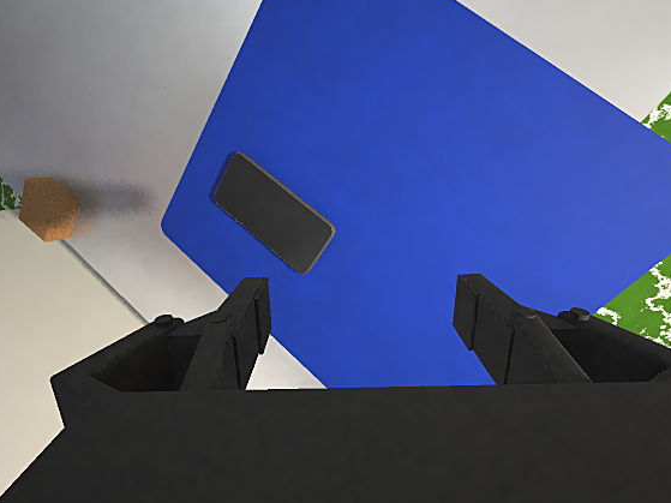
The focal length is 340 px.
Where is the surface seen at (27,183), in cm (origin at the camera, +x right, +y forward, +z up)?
(-44.4, 49.1, 9.8)

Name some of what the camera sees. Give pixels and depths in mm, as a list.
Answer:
- phone [274, 213]: 381 mm
- box [48, 209]: 487 mm

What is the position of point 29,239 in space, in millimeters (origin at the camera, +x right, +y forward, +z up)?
(-702, 788, 28)

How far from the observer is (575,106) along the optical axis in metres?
0.264

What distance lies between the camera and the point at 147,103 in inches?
16.64

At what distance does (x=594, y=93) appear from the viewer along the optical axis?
0.257 meters

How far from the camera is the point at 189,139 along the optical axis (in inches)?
16.21

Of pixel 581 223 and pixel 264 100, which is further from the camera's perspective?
pixel 264 100

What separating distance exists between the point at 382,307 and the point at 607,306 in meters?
0.761

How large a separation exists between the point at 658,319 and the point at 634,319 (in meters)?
0.045

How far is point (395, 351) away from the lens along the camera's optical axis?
1.231 ft

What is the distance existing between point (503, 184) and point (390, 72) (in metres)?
0.145

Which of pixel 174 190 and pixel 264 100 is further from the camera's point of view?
pixel 174 190

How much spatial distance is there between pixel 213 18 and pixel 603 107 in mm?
384

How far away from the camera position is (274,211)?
381 mm

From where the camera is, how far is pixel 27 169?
0.542 meters

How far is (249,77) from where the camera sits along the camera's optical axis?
0.362 meters
